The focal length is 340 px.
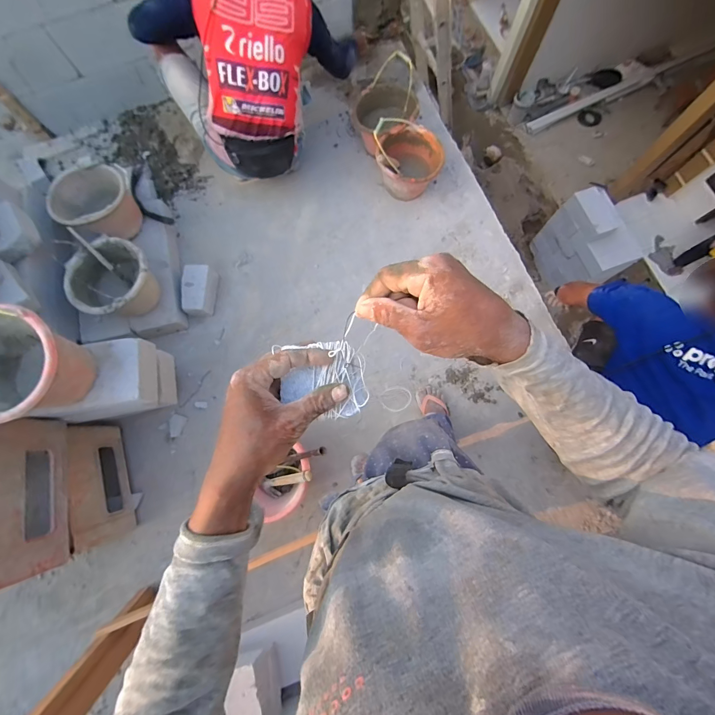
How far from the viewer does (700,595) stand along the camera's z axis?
0.198 metres

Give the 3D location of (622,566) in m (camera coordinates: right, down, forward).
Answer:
(0.187, 0.147, 0.237)

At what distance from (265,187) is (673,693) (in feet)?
6.313

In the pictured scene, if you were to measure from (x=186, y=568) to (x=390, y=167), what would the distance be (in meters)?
1.579

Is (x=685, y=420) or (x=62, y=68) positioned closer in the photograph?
(x=685, y=420)

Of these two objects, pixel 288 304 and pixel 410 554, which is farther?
pixel 288 304

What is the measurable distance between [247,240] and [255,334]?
0.472 m

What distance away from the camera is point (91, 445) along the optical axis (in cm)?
122.7

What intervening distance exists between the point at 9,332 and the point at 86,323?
1.590ft

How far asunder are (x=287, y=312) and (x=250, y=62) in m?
0.912

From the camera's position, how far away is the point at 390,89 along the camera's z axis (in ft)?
5.276

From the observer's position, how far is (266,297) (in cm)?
152.9

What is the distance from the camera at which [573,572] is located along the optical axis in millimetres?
214

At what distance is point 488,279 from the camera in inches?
64.04

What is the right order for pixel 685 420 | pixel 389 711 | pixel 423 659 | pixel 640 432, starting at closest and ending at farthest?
pixel 389 711 < pixel 423 659 < pixel 640 432 < pixel 685 420

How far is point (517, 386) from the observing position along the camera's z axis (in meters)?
0.302

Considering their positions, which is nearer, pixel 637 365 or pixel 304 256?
pixel 637 365

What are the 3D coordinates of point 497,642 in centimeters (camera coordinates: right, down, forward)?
(7.4, 15.0, 17.8)

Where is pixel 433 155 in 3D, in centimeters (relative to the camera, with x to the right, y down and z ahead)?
(35.2, -92.8, 155.0)

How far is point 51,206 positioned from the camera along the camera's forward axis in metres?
1.352

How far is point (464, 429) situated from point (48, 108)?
254.9 centimetres

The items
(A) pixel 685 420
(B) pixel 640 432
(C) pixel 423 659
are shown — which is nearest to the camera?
(C) pixel 423 659

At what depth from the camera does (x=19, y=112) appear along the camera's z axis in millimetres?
1690
